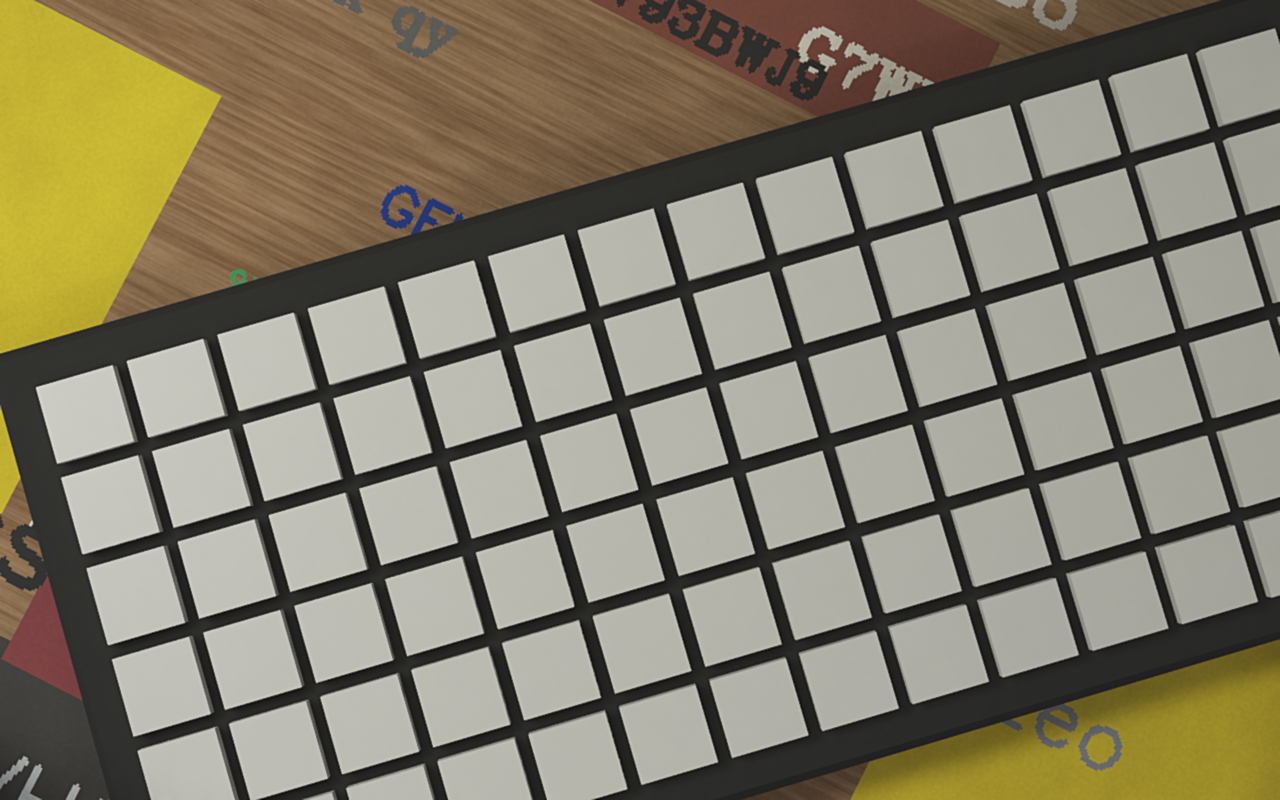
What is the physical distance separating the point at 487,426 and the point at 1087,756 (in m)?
0.14

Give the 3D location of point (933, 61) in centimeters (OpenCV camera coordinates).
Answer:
(6.3, -7.3, 38.0)

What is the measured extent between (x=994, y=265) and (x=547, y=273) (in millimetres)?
91

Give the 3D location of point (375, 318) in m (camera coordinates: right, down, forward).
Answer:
(-0.054, -0.017, 0.359)

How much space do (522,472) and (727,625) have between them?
52 mm

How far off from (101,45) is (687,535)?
163 mm

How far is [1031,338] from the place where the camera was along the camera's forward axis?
0.36m

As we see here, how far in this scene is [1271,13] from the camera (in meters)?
0.37

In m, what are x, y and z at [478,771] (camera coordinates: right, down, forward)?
(-0.032, 0.075, 0.355)

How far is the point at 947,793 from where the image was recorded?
37.3 cm

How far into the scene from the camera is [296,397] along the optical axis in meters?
0.36

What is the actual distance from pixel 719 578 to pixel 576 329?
5.8cm

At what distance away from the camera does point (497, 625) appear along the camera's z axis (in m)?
0.36

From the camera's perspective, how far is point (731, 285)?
36.0cm

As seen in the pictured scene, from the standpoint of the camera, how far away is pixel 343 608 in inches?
14.04

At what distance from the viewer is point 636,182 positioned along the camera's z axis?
36.4cm

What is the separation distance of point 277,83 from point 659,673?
14.9 cm

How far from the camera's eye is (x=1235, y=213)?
36.2 cm
